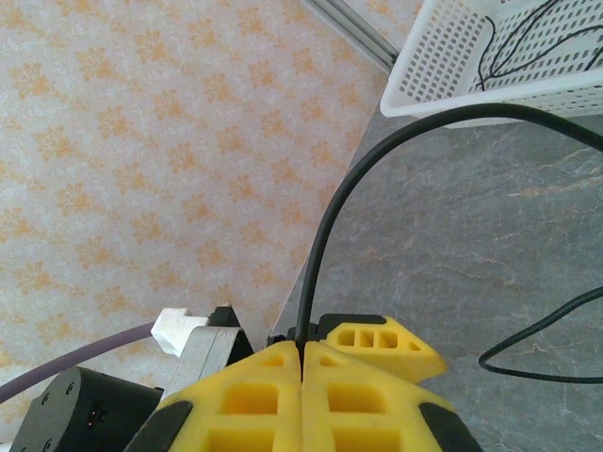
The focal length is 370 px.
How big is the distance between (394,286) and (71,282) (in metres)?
0.529

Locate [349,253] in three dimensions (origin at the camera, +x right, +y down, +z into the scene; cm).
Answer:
(7.3, 5.1, 61.4)

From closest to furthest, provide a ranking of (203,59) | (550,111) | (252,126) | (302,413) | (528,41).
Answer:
(302,413), (550,111), (528,41), (203,59), (252,126)

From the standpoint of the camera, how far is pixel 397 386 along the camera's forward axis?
0.069 m

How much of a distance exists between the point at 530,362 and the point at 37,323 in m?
0.702

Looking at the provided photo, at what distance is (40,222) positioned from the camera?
1.916ft

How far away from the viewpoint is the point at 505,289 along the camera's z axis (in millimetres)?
373

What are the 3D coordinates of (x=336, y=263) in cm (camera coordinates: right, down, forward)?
(5.4, 6.9, 63.0)

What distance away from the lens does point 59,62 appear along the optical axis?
0.564 metres

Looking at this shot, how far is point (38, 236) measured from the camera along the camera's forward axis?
585 millimetres

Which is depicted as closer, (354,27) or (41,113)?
(41,113)

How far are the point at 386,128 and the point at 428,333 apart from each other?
1.275 ft

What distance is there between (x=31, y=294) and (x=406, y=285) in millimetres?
589

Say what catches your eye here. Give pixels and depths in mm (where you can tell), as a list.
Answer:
- white basket [443, 66]: 528 mm
- thin black cable [325, 236]

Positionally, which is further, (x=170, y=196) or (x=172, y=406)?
(x=170, y=196)

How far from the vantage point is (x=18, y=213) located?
1.869 feet

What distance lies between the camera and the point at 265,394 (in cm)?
7.2

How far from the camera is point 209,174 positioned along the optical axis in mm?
690
